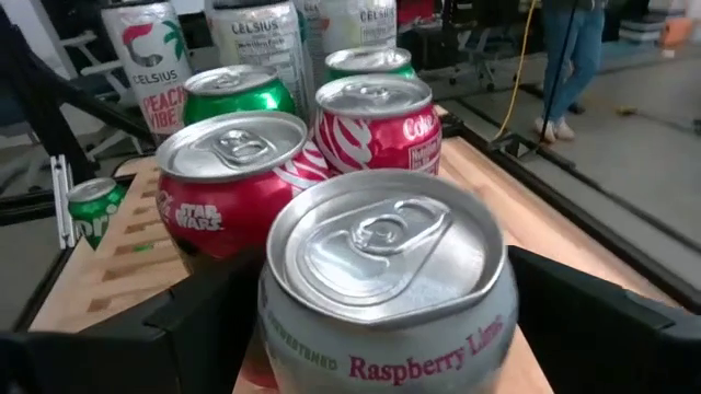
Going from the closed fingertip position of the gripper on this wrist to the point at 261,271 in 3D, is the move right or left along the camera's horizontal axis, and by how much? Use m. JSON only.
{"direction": "left", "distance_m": 0.037}

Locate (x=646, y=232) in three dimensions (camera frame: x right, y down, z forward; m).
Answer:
(1.412, 0.172, 1.714)

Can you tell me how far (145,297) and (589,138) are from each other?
2996mm

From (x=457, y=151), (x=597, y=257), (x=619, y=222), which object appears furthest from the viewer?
(x=619, y=222)

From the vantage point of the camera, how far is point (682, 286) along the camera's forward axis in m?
0.394

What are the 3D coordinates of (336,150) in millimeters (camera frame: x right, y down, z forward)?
(-9, -20, 151)

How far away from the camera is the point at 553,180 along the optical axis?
214.5cm

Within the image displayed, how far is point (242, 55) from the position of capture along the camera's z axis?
0.232m

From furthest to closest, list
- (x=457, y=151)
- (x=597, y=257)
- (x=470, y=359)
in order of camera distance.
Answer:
(x=457, y=151) > (x=597, y=257) > (x=470, y=359)

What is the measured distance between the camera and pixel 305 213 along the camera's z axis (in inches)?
3.67

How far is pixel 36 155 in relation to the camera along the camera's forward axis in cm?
268.5

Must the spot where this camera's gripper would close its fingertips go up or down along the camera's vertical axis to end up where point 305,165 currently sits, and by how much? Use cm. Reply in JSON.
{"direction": "up", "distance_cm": 3.0}

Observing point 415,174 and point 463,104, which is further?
point 463,104

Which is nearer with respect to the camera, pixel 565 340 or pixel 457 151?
pixel 565 340

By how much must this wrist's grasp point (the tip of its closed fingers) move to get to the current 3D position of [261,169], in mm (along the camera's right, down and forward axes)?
(-41, -28, 5)

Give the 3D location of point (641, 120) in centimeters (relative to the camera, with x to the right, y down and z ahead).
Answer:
(220.3, -59.3, 272.6)

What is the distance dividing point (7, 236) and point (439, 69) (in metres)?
4.016

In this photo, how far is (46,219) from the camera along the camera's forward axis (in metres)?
0.624

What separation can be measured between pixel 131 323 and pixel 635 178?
2.649 m

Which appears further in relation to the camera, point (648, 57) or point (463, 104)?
point (648, 57)

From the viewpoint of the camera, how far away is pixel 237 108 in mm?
185

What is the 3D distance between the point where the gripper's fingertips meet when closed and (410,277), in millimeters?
33

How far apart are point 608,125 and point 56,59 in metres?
4.214

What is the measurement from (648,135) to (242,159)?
324.2cm

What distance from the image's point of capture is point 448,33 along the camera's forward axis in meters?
2.338

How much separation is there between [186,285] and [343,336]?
0.116 ft

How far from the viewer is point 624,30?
160.69 inches
